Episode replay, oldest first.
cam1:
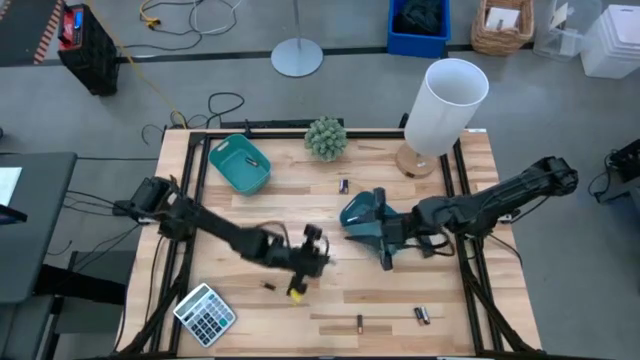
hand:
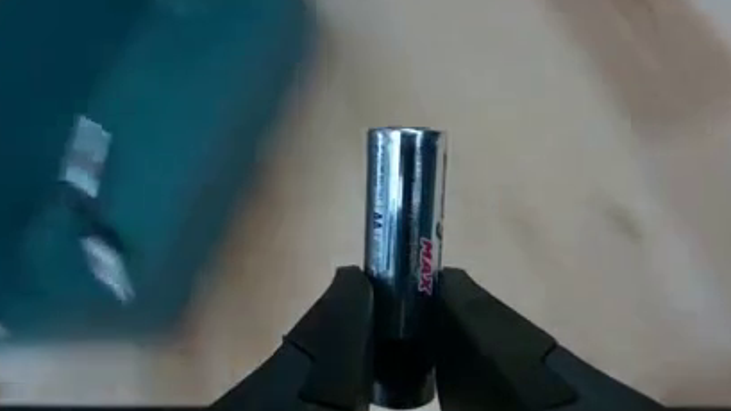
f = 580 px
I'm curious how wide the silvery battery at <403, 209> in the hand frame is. approx. 0.5 inches
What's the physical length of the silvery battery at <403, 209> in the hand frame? approx. 1.9 inches
